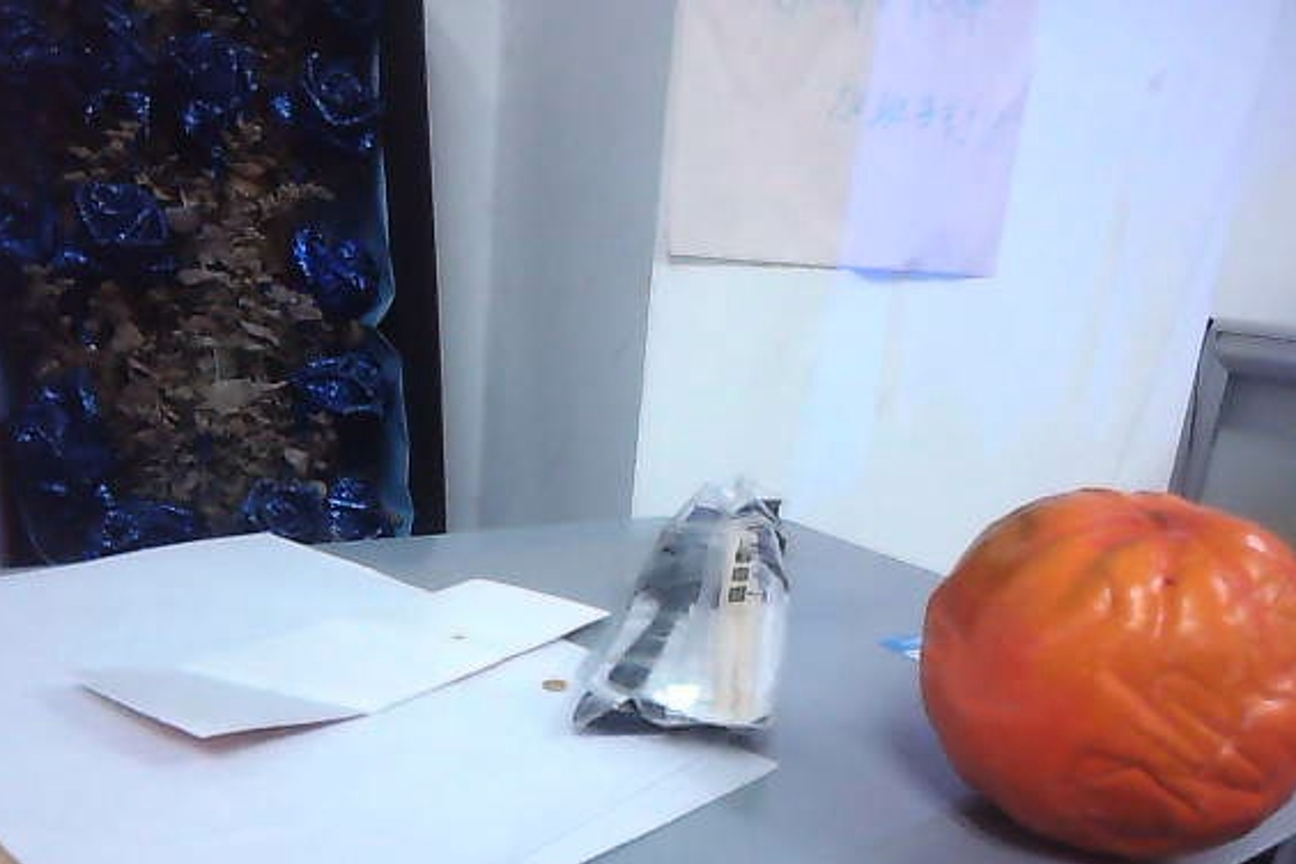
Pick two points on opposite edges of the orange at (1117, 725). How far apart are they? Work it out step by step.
True size ~ 7.3 cm
Endpoints: (1107, 859), (1136, 492)
Size in the image = sqrt((1136 - 1107)**2 + (859 - 492)**2) = 368 px
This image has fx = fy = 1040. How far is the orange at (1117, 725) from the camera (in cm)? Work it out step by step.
Depth = focal length * true size / size in the image = 1040 * 7.3 / 368 = 20.6 cm
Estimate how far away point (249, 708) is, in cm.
23.3
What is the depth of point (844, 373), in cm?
67.2
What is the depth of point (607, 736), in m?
0.243
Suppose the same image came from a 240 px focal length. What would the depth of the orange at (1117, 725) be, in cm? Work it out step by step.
Depth = focal length * true size / size in the image = 240 * 7.3 / 368 = 4.8 cm
